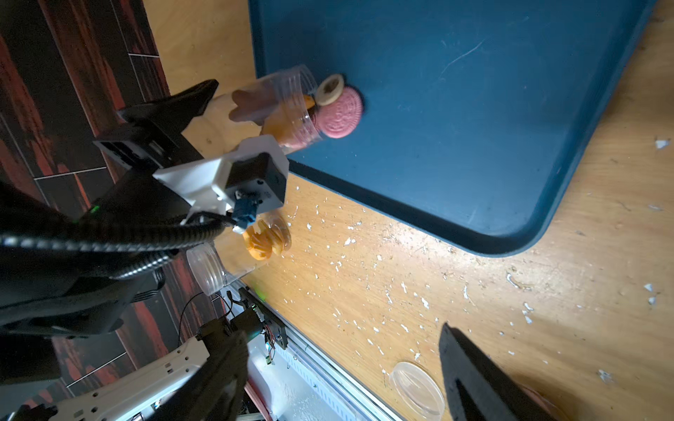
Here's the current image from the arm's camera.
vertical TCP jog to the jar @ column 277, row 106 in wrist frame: up: 7.3 centimetres
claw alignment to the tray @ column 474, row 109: right: 8.6 centimetres, up: 7.3 centimetres
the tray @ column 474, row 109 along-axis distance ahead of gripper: 10.4 centimetres
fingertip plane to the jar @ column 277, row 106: 13.5 centimetres
